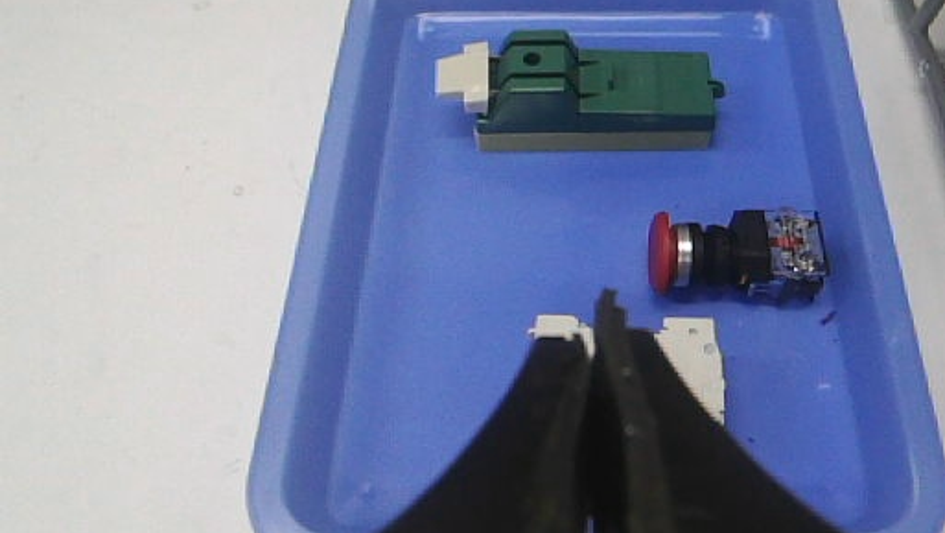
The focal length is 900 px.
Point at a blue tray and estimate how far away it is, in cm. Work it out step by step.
Location: (435, 244)
Opposite edges: (295, 262), (894, 252)
Size in the image = √((894 − 295)² + (262 − 252)²) = 599 px
Physical size ≈ 25.9 cm
Depth = focal length × physical size ÷ size in the image = 900 × 25.9 ÷ 599 = 38.9 cm
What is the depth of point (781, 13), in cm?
50.4
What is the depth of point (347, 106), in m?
0.44
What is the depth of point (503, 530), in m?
0.07
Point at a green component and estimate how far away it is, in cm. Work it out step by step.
Location: (562, 96)
Opposite edges: (490, 90), (723, 90)
Size in the image = 723 − 490 = 233 px
Physical size ≈ 11.5 cm
Depth = focal length × physical size ÷ size in the image = 900 × 11.5 ÷ 233 = 44.4 cm
